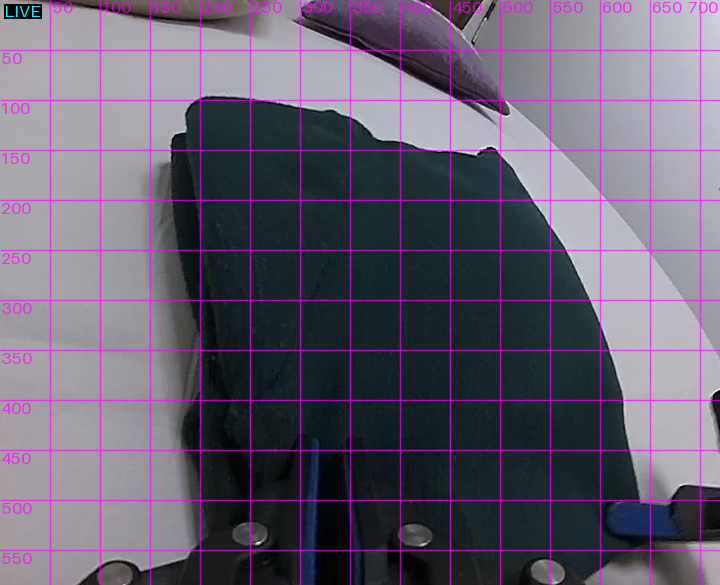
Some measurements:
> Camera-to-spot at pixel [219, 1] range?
Its depth is about 401 mm.
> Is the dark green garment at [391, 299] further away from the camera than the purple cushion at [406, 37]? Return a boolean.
False
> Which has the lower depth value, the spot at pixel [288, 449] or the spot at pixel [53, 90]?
The spot at pixel [288, 449] is closer.
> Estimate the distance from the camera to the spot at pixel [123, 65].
271 mm from the camera.
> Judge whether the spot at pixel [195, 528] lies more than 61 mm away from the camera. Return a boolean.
True
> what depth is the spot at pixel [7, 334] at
It's about 108 mm away.
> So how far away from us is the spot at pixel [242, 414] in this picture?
It's 117 mm away.
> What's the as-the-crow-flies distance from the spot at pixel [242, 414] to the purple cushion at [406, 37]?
Around 766 mm, point to point.
